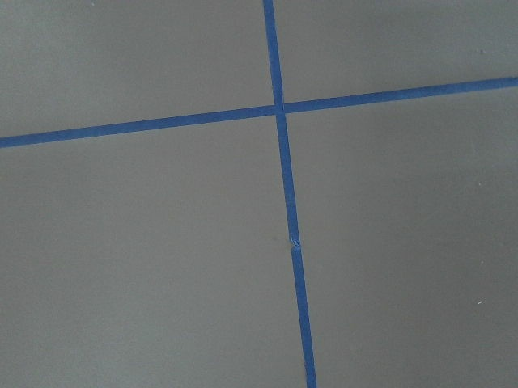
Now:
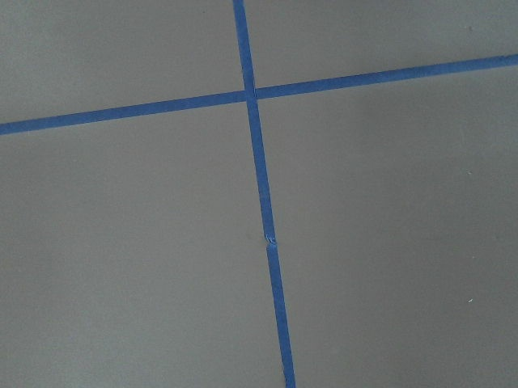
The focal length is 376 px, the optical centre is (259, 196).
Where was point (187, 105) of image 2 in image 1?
[221, 117]
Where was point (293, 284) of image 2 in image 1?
[315, 284]
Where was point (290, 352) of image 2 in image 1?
[312, 347]
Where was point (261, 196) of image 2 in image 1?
[288, 201]
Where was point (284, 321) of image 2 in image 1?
[306, 318]
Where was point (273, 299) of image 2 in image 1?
[297, 297]
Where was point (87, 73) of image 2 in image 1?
[131, 87]
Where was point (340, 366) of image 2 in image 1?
[357, 362]
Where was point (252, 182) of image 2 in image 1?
[280, 189]
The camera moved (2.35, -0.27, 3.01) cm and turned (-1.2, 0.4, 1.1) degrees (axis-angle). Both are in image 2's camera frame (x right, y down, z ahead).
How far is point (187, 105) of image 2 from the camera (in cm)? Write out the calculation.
In image 1: (221, 117)
Lens distortion: small
With the camera's turn undone = (221, 117) rotated by (1.2, -0.4, -1.1) degrees = (217, 109)
Parallax in x = 217 - 187 = 30 px
Pixels from centre = 217 - 259 = -42 px
Depth = (focal length * move right - pixels from centre * move ahead) / parallax = (376 * 2.35 - (-42) * 3.01) / 30 = (883.6 - (-126.42)) / 30 = 1010.02 / 30 = 33.7 cm
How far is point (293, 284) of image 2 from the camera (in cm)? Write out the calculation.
In image 1: (315, 284)
Lens distortion: small
With the camera's turn undone = (315, 284) rotated by (1.2, -0.4, -1.1) degrees = (314, 275)
Parallax in x = 314 - 293 = 21 px
Pixels from centre = 314 - 259 = 55 px
Depth = (focal length * move right - pixels from centre * move ahead) / parallax = (376 * 2.35 - 55 * 3.01) / 21 = (883.6 - 165.55) / 21 = 718.05 / 21 = 34.2 cm
